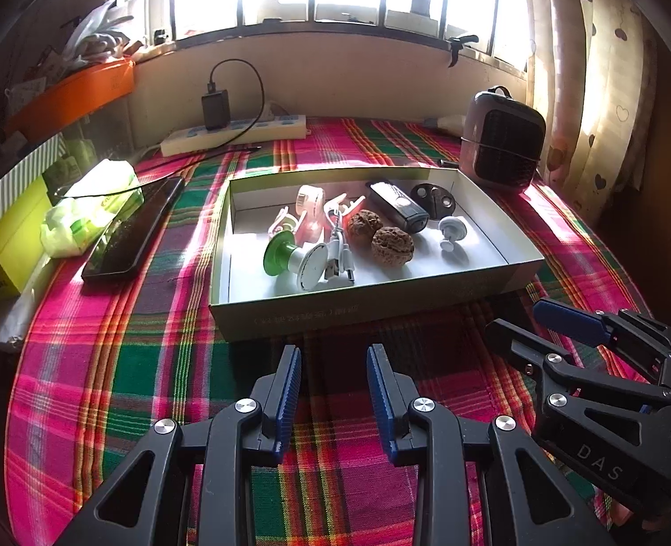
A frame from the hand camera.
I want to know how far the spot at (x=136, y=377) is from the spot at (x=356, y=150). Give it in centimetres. 38.3 centimetres
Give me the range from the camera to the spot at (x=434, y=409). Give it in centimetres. 7.4 centimetres
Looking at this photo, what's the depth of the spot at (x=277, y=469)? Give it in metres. 0.108 metres
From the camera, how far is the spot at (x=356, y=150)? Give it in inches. 14.8 inches
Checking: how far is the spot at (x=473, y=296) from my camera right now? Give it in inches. 7.1 inches
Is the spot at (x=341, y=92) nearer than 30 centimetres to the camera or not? No
